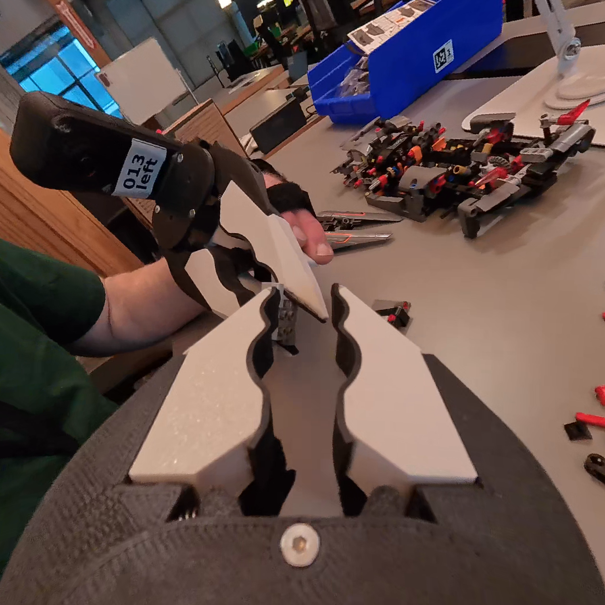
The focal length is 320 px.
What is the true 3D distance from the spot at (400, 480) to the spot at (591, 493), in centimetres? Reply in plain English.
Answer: The spot at (400, 480) and the spot at (591, 493) are 14.9cm apart.
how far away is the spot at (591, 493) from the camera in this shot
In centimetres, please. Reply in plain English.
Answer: The range from the camera to the spot at (591, 493) is 14.3cm.
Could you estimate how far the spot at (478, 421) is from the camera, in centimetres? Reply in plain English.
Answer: The estimated depth of the spot at (478, 421) from the camera is 7.2cm.
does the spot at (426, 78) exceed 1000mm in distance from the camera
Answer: No.
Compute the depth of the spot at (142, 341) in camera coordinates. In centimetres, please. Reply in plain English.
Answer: The z-distance from the camera to the spot at (142, 341) is 43.3cm.
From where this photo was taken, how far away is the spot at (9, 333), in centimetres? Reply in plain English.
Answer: The spot at (9, 333) has a depth from the camera of 28.9cm.
